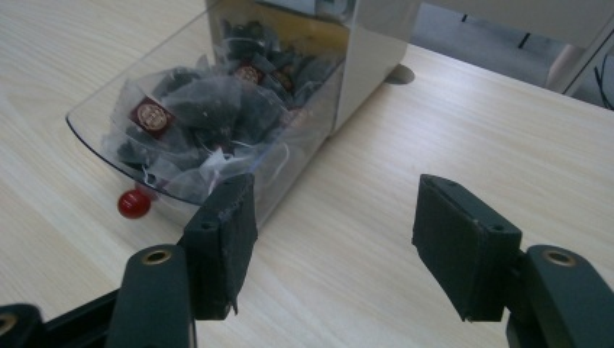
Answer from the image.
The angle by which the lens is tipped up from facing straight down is 41°.
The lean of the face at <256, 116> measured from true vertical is 49°.
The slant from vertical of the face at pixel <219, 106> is 52°.
